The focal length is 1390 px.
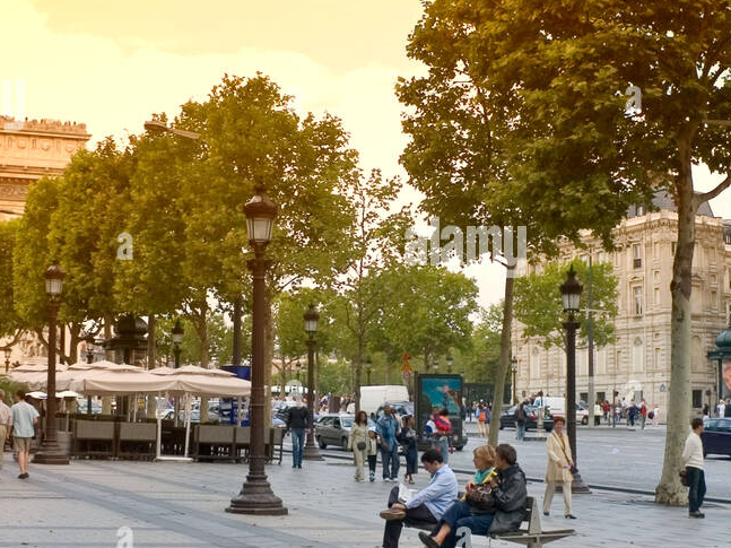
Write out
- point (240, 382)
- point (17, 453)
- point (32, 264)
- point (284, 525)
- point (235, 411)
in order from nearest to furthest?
point (284, 525) < point (17, 453) < point (240, 382) < point (235, 411) < point (32, 264)

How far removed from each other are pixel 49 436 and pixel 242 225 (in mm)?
9460

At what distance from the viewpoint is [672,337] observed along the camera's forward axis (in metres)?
23.4

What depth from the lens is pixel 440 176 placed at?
3213 cm

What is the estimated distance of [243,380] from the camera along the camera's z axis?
38604 millimetres

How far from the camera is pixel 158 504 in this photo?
868 inches

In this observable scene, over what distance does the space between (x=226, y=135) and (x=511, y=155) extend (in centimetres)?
1724

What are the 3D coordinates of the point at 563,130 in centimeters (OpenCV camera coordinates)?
(332, -241, 2326)

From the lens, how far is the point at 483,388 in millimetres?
57126

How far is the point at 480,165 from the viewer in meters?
31.7

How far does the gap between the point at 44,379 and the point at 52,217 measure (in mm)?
17444

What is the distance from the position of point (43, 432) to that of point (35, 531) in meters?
22.0

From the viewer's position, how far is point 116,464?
34.9m

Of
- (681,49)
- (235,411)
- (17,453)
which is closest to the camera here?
(681,49)

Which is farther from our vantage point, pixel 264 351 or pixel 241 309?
pixel 241 309

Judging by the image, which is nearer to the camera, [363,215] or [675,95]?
[675,95]

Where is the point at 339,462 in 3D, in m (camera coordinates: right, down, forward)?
(-0.74, 5.39, 39.78)

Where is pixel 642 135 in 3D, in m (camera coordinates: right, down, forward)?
(4.70, -2.37, 23.43)

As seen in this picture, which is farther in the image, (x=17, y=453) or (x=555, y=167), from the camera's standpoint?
(x=17, y=453)

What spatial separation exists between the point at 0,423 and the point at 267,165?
49.2 feet

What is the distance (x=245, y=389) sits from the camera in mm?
36580

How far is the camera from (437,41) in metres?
30.8

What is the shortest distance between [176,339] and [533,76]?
110 feet
